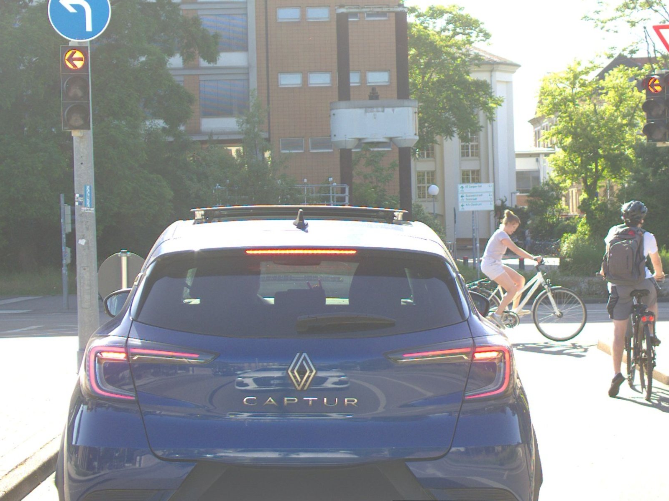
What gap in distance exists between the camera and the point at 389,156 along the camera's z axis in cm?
6858

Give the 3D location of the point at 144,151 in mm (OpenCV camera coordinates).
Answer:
(-7017, -3628, 52838)

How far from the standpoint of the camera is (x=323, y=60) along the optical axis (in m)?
79.4

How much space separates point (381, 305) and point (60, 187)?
47.3 m

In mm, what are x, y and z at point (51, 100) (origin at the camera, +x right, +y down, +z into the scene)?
(-10492, -5541, 53236)

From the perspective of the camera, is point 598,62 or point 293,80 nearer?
point 598,62

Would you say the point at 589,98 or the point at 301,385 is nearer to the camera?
the point at 301,385

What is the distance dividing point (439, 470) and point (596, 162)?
72941 millimetres

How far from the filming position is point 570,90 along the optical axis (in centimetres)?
7854

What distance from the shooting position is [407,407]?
16.0 feet

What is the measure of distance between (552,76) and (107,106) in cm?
3237

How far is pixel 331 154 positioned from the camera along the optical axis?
79.5 m

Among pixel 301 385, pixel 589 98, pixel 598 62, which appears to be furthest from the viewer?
pixel 589 98

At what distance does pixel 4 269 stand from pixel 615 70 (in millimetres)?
30460

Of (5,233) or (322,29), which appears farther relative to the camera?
(322,29)

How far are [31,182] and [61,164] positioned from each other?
1.40m

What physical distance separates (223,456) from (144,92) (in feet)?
164

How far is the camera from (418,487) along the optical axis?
486cm

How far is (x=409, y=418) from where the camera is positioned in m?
4.86

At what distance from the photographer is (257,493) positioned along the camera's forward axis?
4.89 meters

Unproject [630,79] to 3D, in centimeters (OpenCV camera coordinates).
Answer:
(1502, -860, 7253)

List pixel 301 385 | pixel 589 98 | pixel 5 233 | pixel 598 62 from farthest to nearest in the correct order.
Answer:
pixel 589 98 > pixel 598 62 > pixel 5 233 > pixel 301 385

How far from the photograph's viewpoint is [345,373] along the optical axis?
4.87 meters
